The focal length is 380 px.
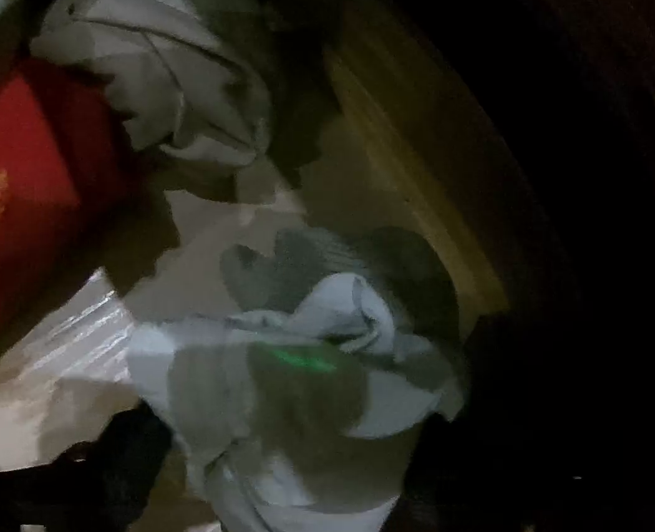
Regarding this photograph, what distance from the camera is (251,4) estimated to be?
0.339 feet

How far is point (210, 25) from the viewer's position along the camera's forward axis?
92 mm

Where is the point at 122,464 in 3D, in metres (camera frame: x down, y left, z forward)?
(0.043, 0.042, 0.065)

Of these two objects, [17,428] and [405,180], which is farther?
[405,180]

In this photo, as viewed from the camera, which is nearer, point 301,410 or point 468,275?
point 301,410

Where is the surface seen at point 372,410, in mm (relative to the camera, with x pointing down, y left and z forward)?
(31, -10, 78)

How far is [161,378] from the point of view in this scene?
0.081 meters

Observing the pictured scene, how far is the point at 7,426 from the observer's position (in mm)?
71

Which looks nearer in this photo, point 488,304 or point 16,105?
point 16,105

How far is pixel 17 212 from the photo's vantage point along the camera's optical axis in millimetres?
68

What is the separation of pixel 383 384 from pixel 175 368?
0.048 m

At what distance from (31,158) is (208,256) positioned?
0.060 m

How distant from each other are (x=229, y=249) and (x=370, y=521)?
9.0 centimetres

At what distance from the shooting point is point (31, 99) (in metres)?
0.063

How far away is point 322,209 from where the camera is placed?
0.136 m

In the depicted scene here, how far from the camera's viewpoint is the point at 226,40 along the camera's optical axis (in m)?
0.097

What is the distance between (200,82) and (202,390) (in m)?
0.087
